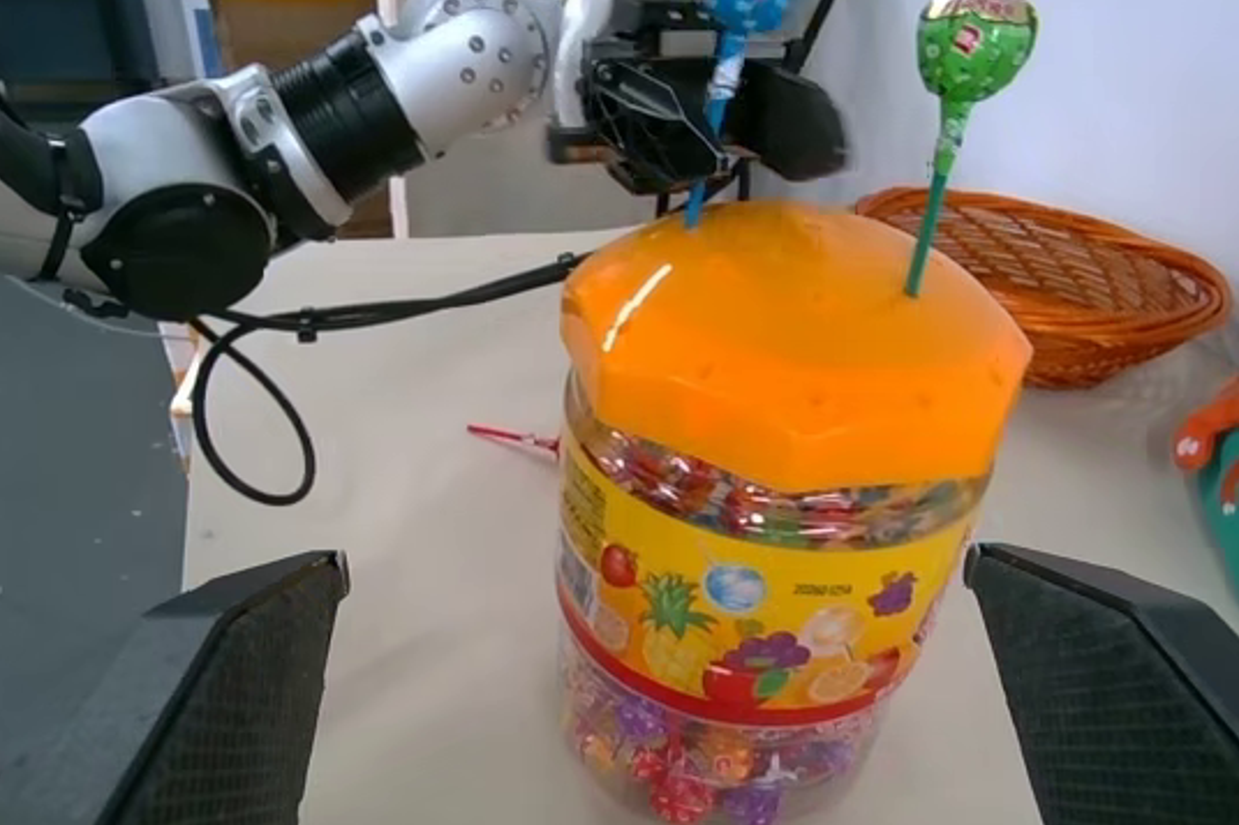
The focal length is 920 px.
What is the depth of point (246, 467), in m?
0.489
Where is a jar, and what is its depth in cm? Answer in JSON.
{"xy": [784, 424], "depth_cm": 23.4}
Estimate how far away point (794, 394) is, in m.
0.234
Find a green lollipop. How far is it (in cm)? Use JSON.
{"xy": [981, 26], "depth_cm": 21.1}
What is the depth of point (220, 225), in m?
0.331
